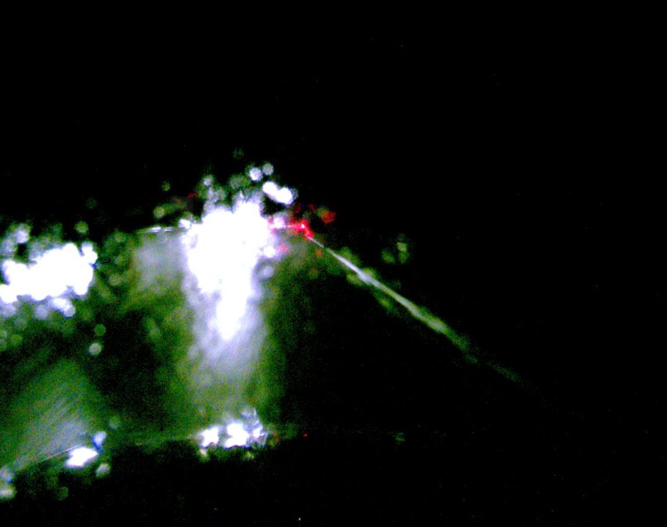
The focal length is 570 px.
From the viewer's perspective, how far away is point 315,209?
27261 millimetres

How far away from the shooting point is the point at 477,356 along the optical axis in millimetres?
6303

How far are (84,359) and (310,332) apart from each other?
2775 mm

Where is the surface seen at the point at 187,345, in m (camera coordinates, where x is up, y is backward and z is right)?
(-0.97, -6.73, -1.74)

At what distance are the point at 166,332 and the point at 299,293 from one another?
3.79 meters

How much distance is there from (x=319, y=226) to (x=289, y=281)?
1477 cm

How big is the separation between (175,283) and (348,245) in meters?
9.86

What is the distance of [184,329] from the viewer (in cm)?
745

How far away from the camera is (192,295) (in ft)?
34.5

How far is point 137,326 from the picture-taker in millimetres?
7637

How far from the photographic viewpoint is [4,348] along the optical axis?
7.29 m

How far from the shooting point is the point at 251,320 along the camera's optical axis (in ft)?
26.5

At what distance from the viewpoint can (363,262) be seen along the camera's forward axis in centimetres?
1571

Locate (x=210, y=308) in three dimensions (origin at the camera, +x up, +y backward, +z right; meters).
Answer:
(-0.74, -9.29, -2.02)

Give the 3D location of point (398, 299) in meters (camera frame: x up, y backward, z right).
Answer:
(-0.61, -10.21, 1.12)

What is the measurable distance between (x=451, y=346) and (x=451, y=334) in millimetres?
427

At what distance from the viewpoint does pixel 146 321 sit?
311 inches
